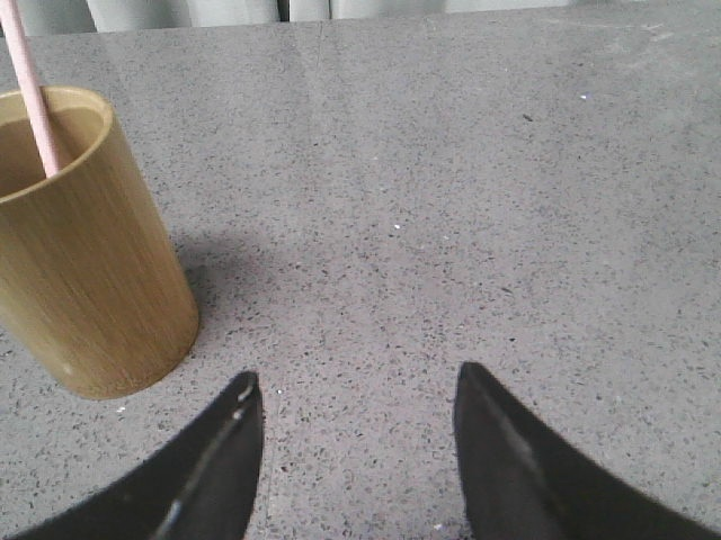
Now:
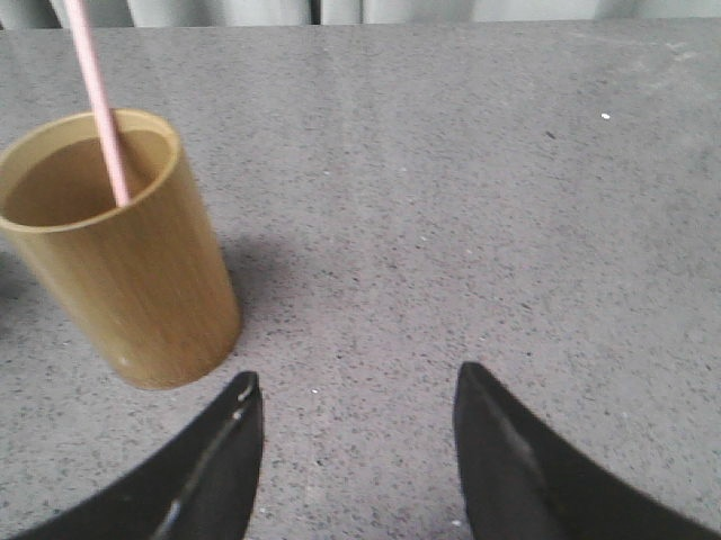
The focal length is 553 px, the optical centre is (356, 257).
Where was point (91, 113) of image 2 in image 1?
[18, 91]
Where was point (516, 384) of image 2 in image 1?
[499, 372]
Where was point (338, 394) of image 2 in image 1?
[305, 393]
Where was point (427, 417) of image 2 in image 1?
[403, 413]
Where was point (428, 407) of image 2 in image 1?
[404, 402]
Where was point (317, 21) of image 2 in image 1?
[284, 19]
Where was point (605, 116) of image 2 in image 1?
[583, 97]
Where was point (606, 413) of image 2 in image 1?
[598, 397]
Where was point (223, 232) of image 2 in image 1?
[182, 229]
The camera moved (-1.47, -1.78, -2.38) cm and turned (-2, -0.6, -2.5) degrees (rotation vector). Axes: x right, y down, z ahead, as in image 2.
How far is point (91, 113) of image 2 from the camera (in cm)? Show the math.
In image 1: (18, 91)
Lens distortion: small
Corrected for the turn = (18, 91) rotated by (2, 0.6, 2.5) degrees = (30, 56)
Disparity in x = 30 − 91 = -61 px
Pixels from centre = 30 − 356 = -326 px
Depth = (focal length × move right − pixels from centre × move ahead) / disparity = (553 × (-1.47) − (-326) × (-2.38)) / (-61) = (-812.91 − 775.88) / (-61) = -1588.79 / (-61) = 26.0 cm
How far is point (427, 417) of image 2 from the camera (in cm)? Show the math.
In image 1: (403, 413)
Lens distortion: small
Corrected for the turn = (403, 413) rotated by (2, 0.6, 2.5) degrees = (402, 394)
Disparity in x = 402 − 427 = -25 px
Pixels from centre = 402 − 356 = 46 px
Depth = (focal length × move right − pixels from centre × move ahead) / disparity = (553 × (-1.47) − 46 × (-2.38)) / (-25) = (-812.91 − (-109.48)) / (-25) = -703.43 / (-25) = 28.1 cm
